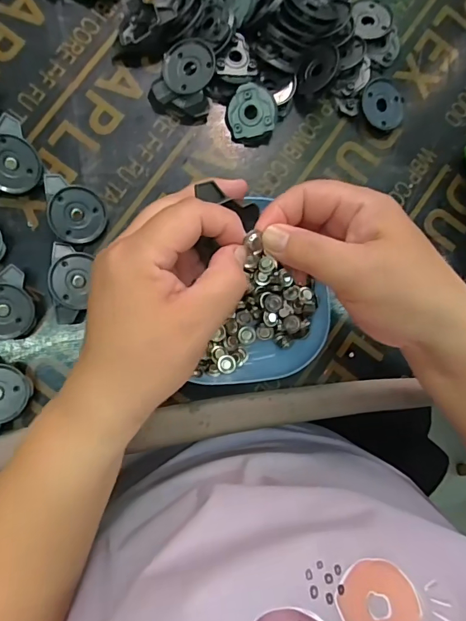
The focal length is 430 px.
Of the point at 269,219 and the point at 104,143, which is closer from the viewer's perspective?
the point at 269,219

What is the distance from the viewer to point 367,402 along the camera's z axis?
34.8 cm

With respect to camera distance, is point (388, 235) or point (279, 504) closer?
point (388, 235)

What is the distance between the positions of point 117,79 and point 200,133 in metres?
0.082

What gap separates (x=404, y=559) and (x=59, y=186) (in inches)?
12.71

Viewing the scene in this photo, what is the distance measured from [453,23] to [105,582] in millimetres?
544

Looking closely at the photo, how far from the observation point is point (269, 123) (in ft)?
1.166

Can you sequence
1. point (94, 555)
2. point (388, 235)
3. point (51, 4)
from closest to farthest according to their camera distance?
point (388, 235)
point (94, 555)
point (51, 4)

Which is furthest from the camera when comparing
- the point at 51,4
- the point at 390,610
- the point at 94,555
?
the point at 51,4

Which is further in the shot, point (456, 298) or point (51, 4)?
point (51, 4)

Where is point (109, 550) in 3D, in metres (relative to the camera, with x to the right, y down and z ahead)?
(-0.088, 0.172, 0.307)

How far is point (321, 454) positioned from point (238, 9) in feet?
1.207

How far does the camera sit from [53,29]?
0.355m

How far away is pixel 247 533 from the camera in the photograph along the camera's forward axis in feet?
0.791

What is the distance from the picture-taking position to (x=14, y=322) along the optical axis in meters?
0.324

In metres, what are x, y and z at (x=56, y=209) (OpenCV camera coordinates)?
(-0.132, -0.075, 0.322)

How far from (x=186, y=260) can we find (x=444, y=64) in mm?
314

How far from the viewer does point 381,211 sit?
0.237 m

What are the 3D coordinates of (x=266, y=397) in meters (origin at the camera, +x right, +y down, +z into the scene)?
(0.027, 0.070, 0.344)

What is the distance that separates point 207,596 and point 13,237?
0.948 feet

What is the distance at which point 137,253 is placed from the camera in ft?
0.682

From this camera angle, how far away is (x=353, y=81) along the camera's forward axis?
1.196ft

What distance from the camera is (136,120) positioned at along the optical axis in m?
0.357
